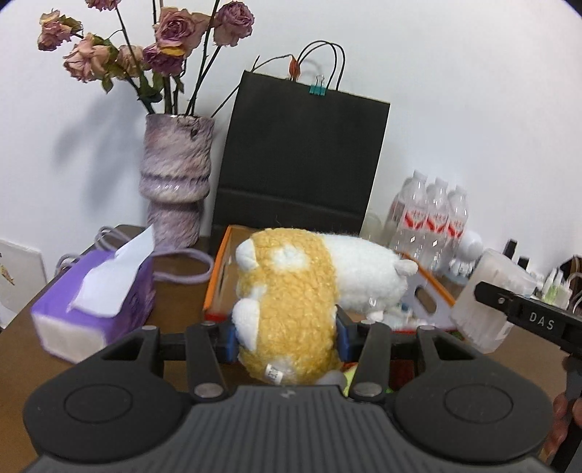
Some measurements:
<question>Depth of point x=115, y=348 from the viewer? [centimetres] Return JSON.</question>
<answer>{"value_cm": 7.4}</answer>
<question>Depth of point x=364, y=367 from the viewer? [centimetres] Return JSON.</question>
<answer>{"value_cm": 7.1}</answer>
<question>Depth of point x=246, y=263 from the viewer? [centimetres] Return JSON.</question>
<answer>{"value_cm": 14.5}</answer>
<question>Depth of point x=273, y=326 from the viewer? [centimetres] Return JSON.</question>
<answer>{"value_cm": 11.3}</answer>
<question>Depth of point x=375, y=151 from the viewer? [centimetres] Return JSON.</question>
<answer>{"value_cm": 40.9}</answer>
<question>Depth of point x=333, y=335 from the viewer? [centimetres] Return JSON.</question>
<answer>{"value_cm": 11.9}</answer>
